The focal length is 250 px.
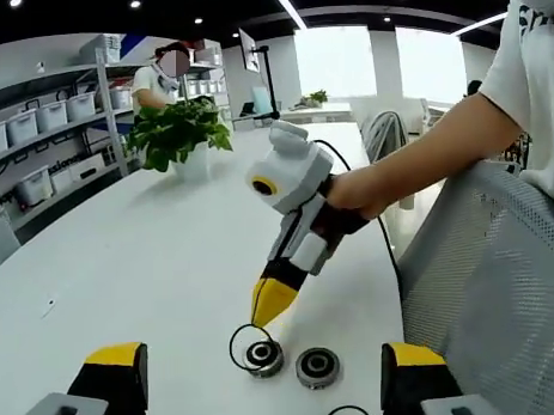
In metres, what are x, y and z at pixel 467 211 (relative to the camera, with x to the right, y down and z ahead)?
(0.224, -0.002, 0.237)

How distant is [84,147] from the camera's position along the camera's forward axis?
2175 millimetres

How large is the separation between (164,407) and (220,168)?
0.869 meters

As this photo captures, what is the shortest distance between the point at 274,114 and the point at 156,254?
1911mm

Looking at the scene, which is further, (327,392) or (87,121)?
(87,121)

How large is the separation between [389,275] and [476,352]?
0.181 m

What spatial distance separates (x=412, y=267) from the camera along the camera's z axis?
0.313m

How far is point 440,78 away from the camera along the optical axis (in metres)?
4.195

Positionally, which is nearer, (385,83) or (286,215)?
(286,215)

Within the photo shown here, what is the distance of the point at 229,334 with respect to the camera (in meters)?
0.269

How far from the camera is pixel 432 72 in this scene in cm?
422.8

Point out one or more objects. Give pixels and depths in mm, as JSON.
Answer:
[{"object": "potted plant", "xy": [178, 130], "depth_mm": 754}]

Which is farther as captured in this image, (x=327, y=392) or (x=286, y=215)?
(x=286, y=215)

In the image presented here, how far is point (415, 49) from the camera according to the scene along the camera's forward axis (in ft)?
13.654

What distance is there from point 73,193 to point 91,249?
221.1 centimetres

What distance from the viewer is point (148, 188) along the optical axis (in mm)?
889

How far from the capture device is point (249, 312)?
0.298 meters

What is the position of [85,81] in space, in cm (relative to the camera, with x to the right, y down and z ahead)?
(-214.2, -150.2, 199.4)
